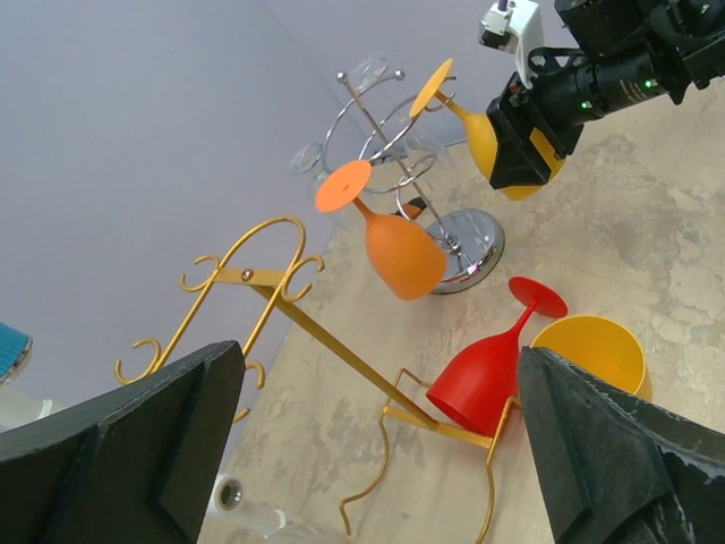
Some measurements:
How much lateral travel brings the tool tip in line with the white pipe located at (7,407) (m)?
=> 0.288 m to the left
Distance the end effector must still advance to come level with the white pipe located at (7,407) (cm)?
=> Around 8.7 cm
